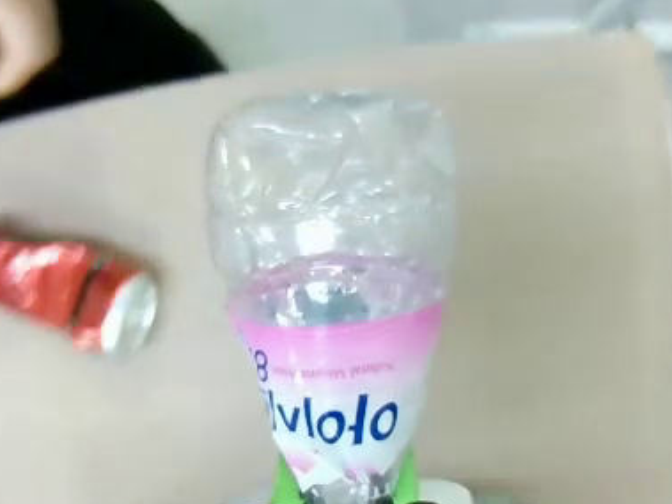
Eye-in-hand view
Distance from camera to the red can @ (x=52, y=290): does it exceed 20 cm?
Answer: Yes
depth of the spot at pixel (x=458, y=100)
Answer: 34.6 cm
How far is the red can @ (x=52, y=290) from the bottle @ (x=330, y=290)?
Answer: 27.6 cm
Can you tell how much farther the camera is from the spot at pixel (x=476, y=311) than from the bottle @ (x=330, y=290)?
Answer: 25.1 cm
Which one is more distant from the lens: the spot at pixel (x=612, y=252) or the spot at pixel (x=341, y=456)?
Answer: The spot at pixel (x=612, y=252)
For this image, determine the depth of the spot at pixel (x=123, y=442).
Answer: 37.7 cm
